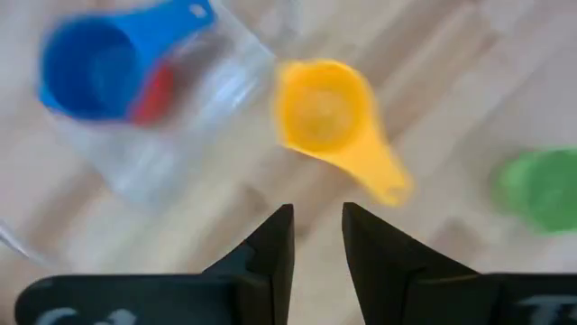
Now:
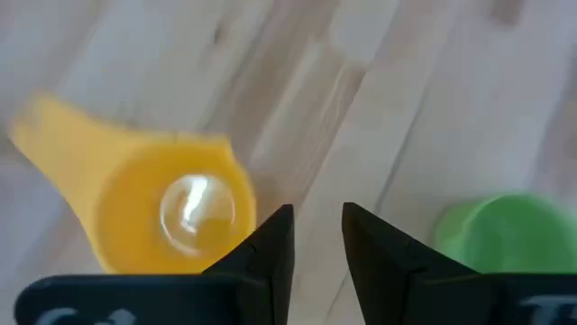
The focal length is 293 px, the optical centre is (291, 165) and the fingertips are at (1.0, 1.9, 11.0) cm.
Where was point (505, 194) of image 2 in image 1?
[558, 149]
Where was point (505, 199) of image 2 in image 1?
[559, 154]
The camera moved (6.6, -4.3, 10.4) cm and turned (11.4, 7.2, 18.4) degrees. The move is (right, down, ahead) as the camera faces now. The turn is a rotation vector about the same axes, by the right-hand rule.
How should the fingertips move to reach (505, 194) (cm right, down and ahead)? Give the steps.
Same point in image 1: (558, 149)
Lens distortion: small
Without the rotation = (558, 149) rotated by (-11.4, -7.2, -18.4) degrees = (487, 136)
Shift in y = 136 − 194 = -58 px
Pixels from centre = 136 − 165 = -29 px
Depth = (focal length × move down − pixels from centre × move ahead) / shift = (293 × (-4.3) − (-29) × 10.4) / (-58) = (-1259.9 − (-301.6)) / (-58) = -958.3 / (-58) = 16.5 cm
Right of the camera ≈ 12.2 cm
Down from the camera ≈ 1.7 cm
Offset = (right, down, depth) − fingertips = (12.2, 1.7, 16.5) − (1.0, 1.9, 11.0) = (11.2, -0.2, 5.5) cm
Between the fingers? no
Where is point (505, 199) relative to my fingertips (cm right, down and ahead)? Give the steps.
Same point in image 1: (559, 154)
Lens distortion: small
Without the rotation = (559, 154) rotated by (-11.4, -7.2, -18.4) degrees = (489, 140)
Shift in y = 140 − 199 = -59 px
Pixels from centre = 140 − 165 = -25 px
Depth = (focal length × move down − pixels from centre × move ahead) / shift = (293 × (-4.3) − (-25) × 10.4) / (-59) = (-1259.9 − (-260)) / (-59) = -999.9 / (-59) = 16.9 cm
Right of the camera ≈ 12.5 cm
Down from the camera ≈ 2.0 cm
Offset = (right, down, depth) − fingertips = (12.5, 2.0, 16.9) − (1.0, 1.9, 11.0) = (11.5, 0.1, 5.9) cm
Between the fingers? no
